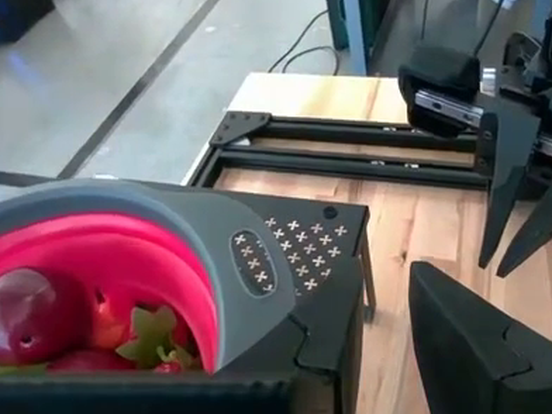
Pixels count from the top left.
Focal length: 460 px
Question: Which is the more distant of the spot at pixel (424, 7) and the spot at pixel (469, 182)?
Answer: The spot at pixel (424, 7)

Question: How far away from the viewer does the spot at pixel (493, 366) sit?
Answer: 0.06 m

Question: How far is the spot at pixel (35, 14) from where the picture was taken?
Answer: 2.98 m

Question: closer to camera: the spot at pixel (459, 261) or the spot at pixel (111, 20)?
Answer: The spot at pixel (459, 261)

